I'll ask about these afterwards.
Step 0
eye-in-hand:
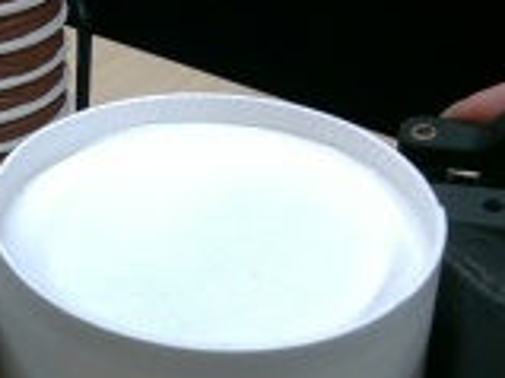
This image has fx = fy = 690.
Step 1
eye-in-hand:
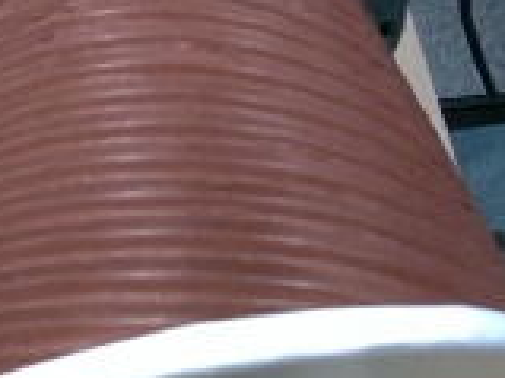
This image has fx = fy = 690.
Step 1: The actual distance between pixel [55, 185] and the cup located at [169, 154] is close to 1.1 centimeters.
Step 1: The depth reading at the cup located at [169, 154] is 6.5 centimeters.
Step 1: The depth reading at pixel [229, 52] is 7.4 centimeters.
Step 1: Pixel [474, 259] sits 7.3 centimeters from the camera.
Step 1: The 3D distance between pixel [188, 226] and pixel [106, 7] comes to 3.0 centimeters.
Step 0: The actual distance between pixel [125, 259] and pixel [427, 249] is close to 3.7 centimeters.
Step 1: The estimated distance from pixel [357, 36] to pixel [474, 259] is 3.1 centimeters.
